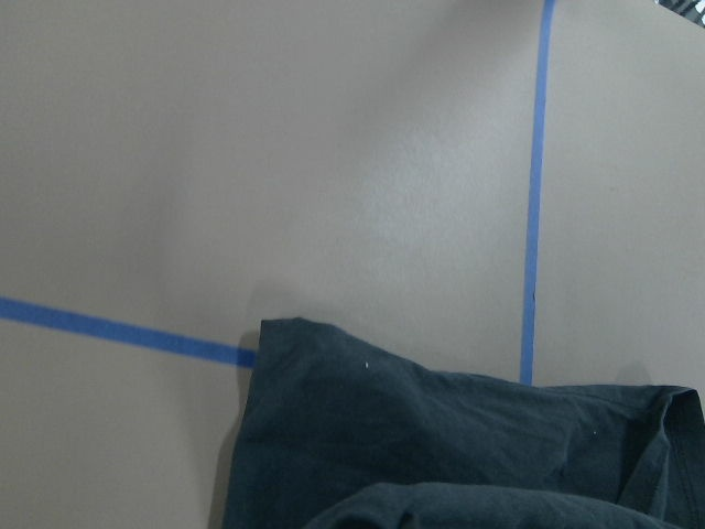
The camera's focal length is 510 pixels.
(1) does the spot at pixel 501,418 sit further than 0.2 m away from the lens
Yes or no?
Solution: Yes.
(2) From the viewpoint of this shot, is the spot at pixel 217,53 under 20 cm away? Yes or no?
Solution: No.
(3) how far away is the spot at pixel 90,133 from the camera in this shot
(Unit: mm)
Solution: 281 mm.
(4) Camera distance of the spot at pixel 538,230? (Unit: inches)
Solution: 14.7 in.
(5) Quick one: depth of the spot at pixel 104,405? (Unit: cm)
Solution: 25.4 cm.
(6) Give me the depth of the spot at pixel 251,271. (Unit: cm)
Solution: 29.4 cm.
